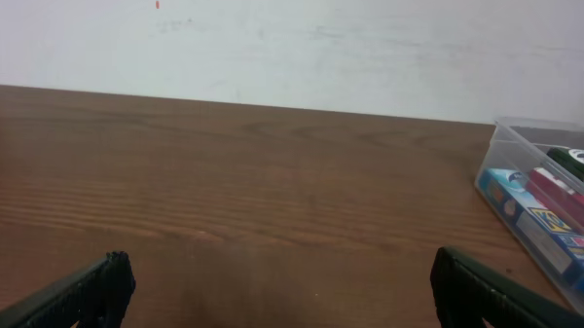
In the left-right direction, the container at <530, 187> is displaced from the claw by 28 cm right.
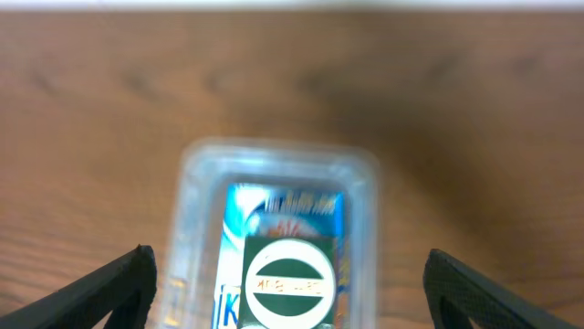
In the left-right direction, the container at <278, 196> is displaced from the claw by 1 cm left.
